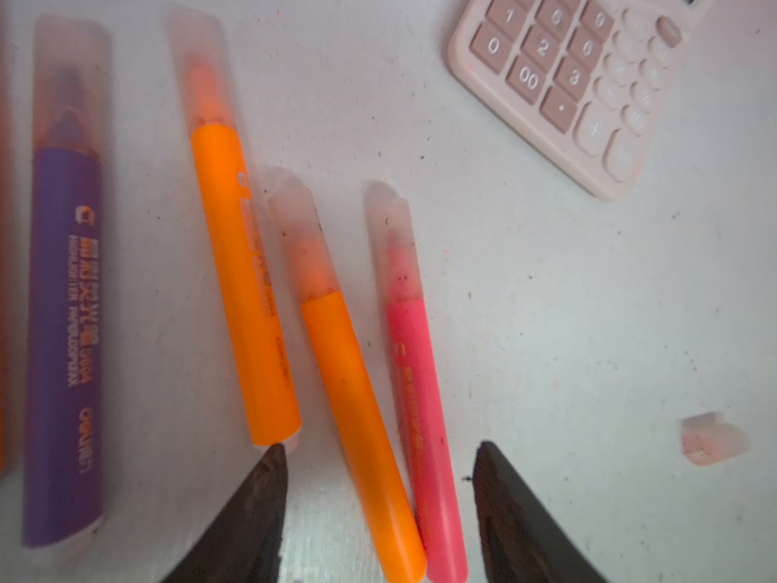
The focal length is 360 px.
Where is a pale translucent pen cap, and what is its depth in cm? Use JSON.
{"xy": [69, 42], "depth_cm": 10.8}
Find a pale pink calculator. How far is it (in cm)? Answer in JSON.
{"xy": [566, 44], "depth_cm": 17.1}
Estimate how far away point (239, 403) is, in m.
0.12
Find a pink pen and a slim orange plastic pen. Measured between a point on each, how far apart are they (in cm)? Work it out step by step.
Pink pen: at (394, 247), depth ≈ 14.0 cm
Slim orange plastic pen: at (309, 262), depth ≈ 12.4 cm
Gap in the image plane ≈ 3.1 cm
Depth gap = 14.0 − 12.4 = 1.6 cm
Total distance = √(gap in the image plane² + depth gap²) = √(3.1² + 1.6²) = 3.5 cm
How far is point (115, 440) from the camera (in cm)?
10.3
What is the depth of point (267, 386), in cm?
10.8
